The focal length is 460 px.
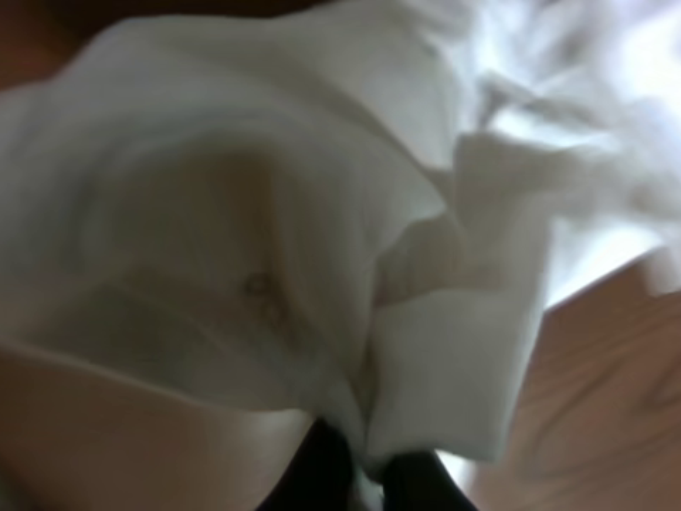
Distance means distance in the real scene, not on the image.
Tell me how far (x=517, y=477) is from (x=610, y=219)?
0.547 ft

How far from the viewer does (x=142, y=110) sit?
164mm

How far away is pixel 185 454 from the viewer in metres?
0.216

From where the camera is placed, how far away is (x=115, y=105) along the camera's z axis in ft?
0.533

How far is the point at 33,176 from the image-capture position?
0.545 ft

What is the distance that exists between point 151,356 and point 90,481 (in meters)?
0.067

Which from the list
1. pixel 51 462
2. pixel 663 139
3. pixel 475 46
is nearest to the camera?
pixel 475 46

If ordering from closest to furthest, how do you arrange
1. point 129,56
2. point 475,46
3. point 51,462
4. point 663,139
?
point 129,56
point 475,46
point 51,462
point 663,139

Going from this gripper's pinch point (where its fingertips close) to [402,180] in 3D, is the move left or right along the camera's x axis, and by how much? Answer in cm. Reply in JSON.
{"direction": "right", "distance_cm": 2.1}

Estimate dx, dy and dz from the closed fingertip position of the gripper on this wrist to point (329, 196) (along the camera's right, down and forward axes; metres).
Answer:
(-0.008, -0.057, 0.086)

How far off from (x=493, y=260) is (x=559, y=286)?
51 millimetres

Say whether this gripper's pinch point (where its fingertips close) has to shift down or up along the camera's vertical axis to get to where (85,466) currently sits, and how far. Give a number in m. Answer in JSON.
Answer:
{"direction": "down", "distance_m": 0.058}

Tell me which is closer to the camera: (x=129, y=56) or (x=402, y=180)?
(x=129, y=56)

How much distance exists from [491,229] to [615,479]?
22.5 centimetres

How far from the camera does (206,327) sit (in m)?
0.195

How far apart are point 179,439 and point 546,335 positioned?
195 mm

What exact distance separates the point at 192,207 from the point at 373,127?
0.253ft

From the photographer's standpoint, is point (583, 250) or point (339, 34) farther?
point (583, 250)

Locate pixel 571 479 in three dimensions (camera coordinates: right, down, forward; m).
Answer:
(0.152, 0.147, 0.292)

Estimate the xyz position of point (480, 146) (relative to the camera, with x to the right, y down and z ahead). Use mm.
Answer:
(61, -47, 197)

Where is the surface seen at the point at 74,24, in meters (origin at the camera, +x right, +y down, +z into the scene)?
(-0.087, -0.076, 0.155)

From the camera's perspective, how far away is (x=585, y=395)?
27.1 cm

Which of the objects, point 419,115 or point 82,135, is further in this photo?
point 419,115

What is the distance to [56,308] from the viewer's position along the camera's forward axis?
0.600 ft

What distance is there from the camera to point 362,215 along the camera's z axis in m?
0.185

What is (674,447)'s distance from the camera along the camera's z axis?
0.311m

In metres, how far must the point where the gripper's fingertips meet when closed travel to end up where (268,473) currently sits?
0.160
